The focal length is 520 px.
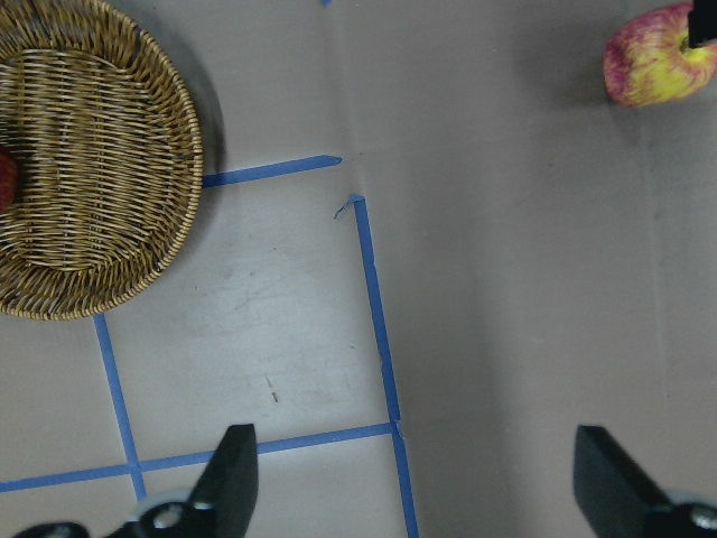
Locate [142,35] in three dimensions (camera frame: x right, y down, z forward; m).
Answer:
(-0.159, -0.165, 0.368)

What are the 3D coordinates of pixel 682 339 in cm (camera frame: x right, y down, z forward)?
(26.9, 6.0, 44.7)

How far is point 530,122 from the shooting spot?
417 millimetres

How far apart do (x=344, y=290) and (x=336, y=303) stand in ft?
0.041

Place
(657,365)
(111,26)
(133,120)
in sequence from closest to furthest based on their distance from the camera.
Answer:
(111,26) < (133,120) < (657,365)

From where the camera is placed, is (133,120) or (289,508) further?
(289,508)

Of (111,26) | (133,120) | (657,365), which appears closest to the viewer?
(111,26)

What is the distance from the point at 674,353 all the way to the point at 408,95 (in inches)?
12.40

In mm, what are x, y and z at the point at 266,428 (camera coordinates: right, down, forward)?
(-89, 140, 457)

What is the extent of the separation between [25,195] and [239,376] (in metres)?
0.225

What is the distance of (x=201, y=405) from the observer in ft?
1.488

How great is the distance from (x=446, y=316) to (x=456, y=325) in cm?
1.2

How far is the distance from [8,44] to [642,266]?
0.532 m

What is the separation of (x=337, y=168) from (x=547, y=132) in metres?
0.170

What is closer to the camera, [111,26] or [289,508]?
[111,26]

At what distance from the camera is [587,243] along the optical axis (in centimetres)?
43.3

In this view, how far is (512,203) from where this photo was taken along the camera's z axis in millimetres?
427

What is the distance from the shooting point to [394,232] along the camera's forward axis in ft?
1.414

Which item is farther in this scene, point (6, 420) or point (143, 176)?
point (6, 420)

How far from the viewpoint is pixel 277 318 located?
44.2cm

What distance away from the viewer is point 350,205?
428 millimetres

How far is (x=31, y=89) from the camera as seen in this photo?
0.405m

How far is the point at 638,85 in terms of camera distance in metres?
0.371
